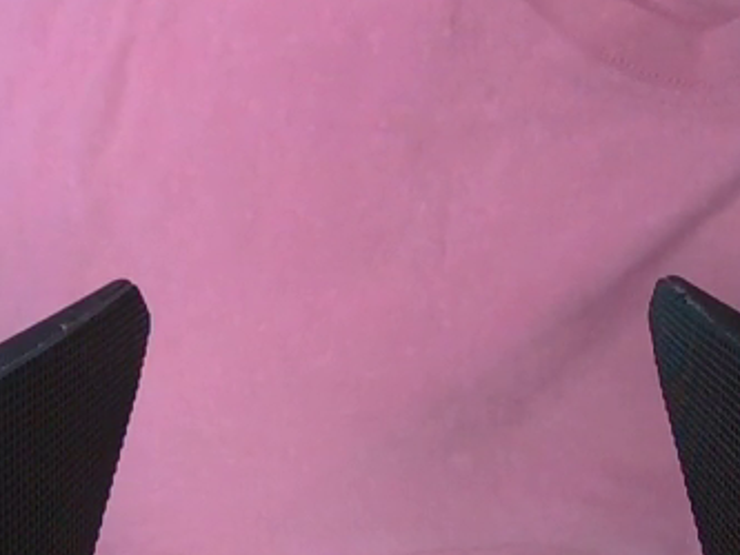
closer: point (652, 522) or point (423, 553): point (652, 522)
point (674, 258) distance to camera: 0.229 metres
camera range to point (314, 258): 0.295 metres
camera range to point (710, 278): 0.225 metres
